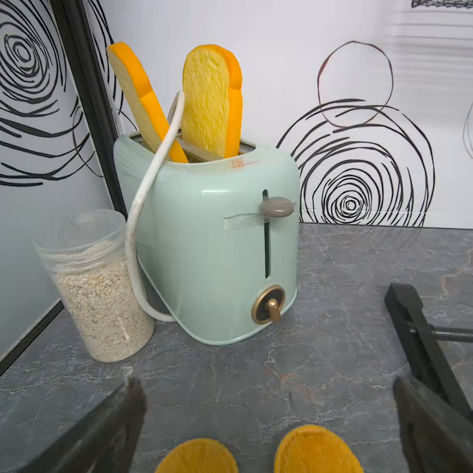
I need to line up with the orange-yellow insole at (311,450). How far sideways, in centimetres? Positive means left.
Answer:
-3.1
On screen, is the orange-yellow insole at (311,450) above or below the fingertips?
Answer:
below
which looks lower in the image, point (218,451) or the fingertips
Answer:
point (218,451)
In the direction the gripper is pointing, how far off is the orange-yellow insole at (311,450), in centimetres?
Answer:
4.3
